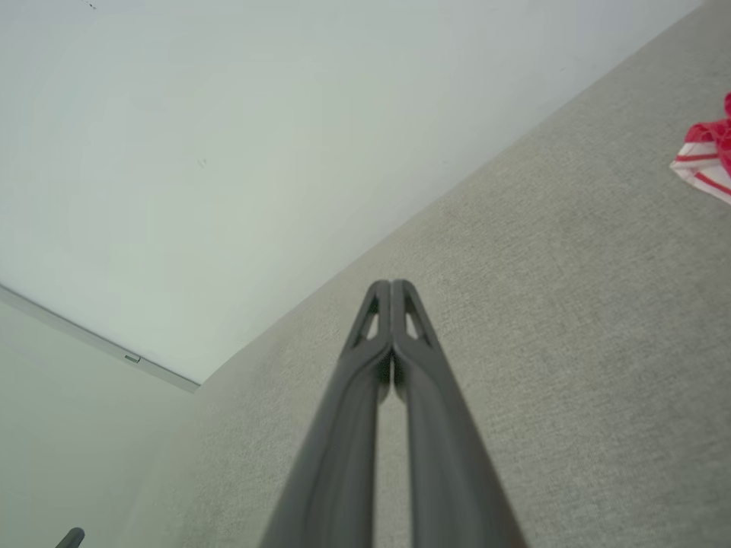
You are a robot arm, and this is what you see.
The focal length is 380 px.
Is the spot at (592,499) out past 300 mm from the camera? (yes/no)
No
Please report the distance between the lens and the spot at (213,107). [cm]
~61.3 cm
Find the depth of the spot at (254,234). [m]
~0.755 m
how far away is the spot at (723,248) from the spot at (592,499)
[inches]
~5.5 in
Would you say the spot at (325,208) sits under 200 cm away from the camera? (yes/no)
Yes
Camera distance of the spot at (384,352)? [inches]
~3.1 in
